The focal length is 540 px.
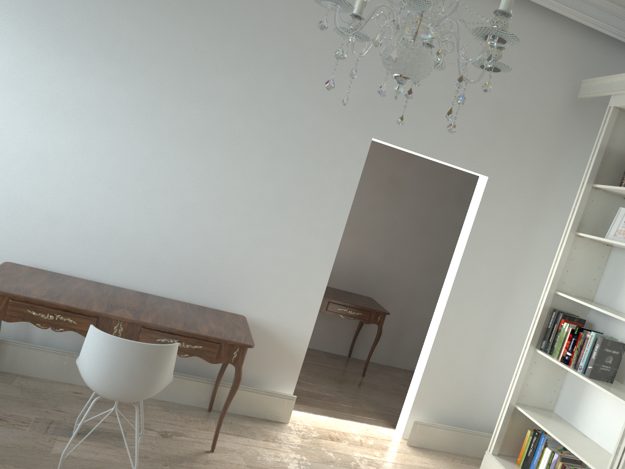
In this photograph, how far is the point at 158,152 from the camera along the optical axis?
3.30 m

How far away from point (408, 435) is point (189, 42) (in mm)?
3097

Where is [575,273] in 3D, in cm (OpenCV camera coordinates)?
(176, 26, 362)

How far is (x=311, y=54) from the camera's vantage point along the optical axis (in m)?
3.40

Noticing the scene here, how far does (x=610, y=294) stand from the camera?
357cm

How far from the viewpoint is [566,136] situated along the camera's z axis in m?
3.89

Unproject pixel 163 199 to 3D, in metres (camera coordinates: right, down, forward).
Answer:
(-0.92, -0.22, 3.35)

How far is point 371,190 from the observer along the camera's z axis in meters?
5.34

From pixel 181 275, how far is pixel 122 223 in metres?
0.48

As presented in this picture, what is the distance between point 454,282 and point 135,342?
2340mm

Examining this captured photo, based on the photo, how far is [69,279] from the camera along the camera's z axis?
10.3 ft

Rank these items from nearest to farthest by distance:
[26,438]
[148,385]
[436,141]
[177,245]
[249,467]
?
[148,385], [26,438], [249,467], [177,245], [436,141]

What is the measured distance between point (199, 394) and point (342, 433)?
3.41ft

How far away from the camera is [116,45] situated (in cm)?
315

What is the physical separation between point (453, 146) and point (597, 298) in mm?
1415

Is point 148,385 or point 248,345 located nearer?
point 148,385

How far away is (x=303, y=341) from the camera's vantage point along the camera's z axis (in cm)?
370

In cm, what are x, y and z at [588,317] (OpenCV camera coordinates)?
(188, 57, 369)

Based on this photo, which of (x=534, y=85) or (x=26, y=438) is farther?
(x=534, y=85)

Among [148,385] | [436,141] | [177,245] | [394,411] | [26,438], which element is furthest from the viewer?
[394,411]

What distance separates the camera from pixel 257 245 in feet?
11.6

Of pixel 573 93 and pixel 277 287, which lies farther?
pixel 573 93

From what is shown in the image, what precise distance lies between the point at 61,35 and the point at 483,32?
2.61 meters
